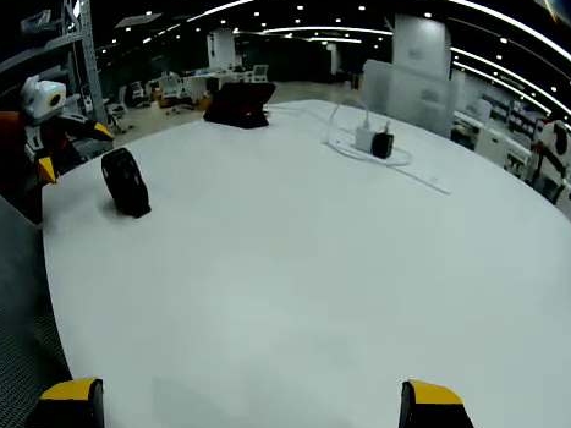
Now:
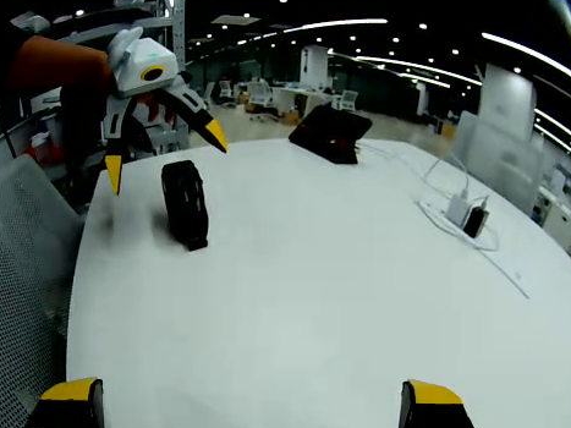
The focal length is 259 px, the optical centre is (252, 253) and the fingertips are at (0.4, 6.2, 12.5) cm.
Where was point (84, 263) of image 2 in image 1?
[52, 255]
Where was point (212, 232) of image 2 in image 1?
[152, 198]
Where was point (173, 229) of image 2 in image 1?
[118, 205]
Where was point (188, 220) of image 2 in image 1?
[131, 194]
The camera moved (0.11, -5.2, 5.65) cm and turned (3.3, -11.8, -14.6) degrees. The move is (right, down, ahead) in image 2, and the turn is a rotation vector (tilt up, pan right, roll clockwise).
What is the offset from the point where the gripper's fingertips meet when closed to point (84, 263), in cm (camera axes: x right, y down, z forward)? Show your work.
In image 1: (52, 255)
Lens distortion: too large to triangulate
Depth by eye ≈ 26.4 cm
Right of the camera ≈ -20.1 cm
Down from the camera ≈ 1.2 cm
From the fingertips = (right, down, depth) − fingertips = (-20.1, 1.2, 26.4) − (0.4, 6.2, 12.5) = (-20.5, -5.0, 13.9) cm
Between the fingers? no
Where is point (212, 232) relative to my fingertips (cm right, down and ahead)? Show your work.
In image 1: (152, 198)
Lens distortion: too large to triangulate
Depth by eye ≈ 30.8 cm
Right of the camera ≈ -4.9 cm
Down from the camera ≈ -2.6 cm
From the fingertips = (right, down, depth) − fingertips = (-4.9, -2.6, 30.8) − (0.4, 6.2, 12.5) = (-5.3, -8.8, 18.3) cm
Between the fingers? no
